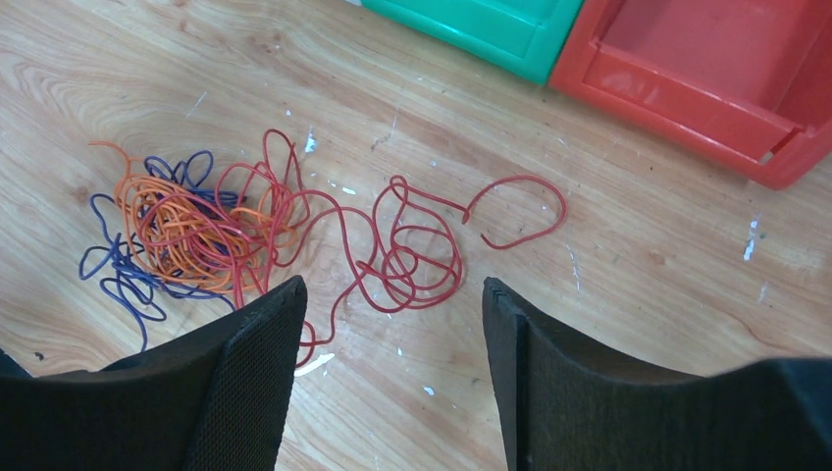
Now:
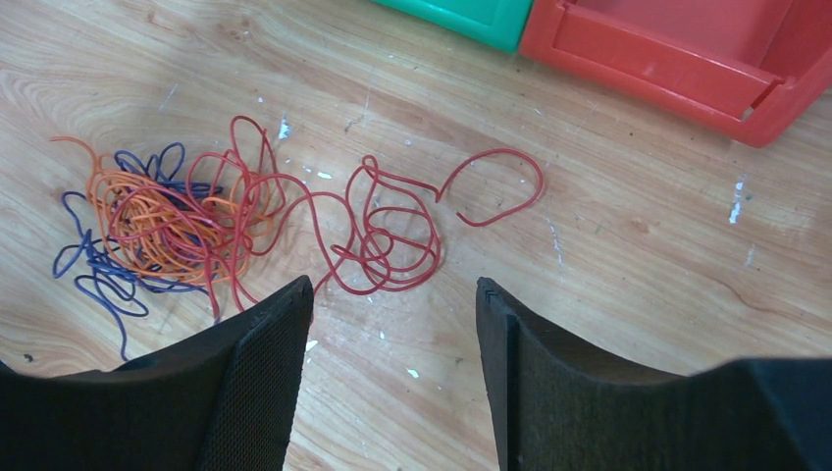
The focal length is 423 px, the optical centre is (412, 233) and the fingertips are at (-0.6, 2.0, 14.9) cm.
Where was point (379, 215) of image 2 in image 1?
[403, 233]
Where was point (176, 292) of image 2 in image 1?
[194, 299]
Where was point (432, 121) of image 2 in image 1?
[458, 144]
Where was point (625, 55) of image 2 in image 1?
[651, 94]
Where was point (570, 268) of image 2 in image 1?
[587, 295]
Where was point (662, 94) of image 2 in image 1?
[685, 133]
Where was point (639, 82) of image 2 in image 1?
[663, 121]
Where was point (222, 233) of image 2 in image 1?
[248, 243]
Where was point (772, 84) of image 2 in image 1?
[793, 132]
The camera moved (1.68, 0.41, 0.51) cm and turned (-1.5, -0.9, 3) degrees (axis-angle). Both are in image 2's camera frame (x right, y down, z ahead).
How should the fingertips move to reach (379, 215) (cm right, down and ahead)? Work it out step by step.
In image 1: (403, 233)
Lens distortion: small
With the camera's turn undone = (403, 233) rotated by (1.5, 0.9, -3) degrees = (409, 222)
Disparity in x = 409 − 379 = 30 px
Pixels from centre = 409 − 412 = -3 px
Depth = (focal length × move right − pixels from centre × move ahead) / disparity = (423 × 1.68 − (-3) × 0.51) / 30 = (710.64 − (-1.53)) / 30 = 712.17 / 30 = 23.7 cm
Right of the camera = (x − centre x) × depth / focal length = (379 − 412) × 23.7 / 423 = -1.8 cm
Down from the camera = (y − centre y) × depth / focal length = (215 − 233) × 23.7 / 423 = -1.0 cm
Offset = (right, down, depth) − fingertips = (-1.8, -1.0, 23.7) − (-0.6, 2.0, 14.9) = (-1.2, -3.0, 8.8) cm
Would the fingertips close on that exact spot? no
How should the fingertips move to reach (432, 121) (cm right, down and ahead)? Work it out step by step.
In image 1: (458, 144)
Lens distortion: small
With the camera's turn undone = (458, 144) rotated by (1.5, 0.9, -3) degrees = (460, 130)
Disparity in x = 460 − 432 = 28 px
Pixels from centre = 460 − 412 = 48 px
Depth = (focal length × move right − pixels from centre × move ahead) / disparity = (423 × 1.68 − 48 × 0.51) / 28 = (710.64 − 24.48) / 28 = 686.16 / 28 = 24.5 cm
Right of the camera = (x − centre x) × depth / focal length = (432 − 412) × 24.5 / 423 = 1.2 cm
Down from the camera = (y − centre y) × depth / focal length = (121 − 233) × 24.5 / 423 = -6.5 cm
Offset = (right, down, depth) − fingertips = (1.2, -6.5, 24.5) − (-0.6, 2.0, 14.9) = (1.8, -8.5, 9.6) cm
Would the fingertips close on that exact spot? no
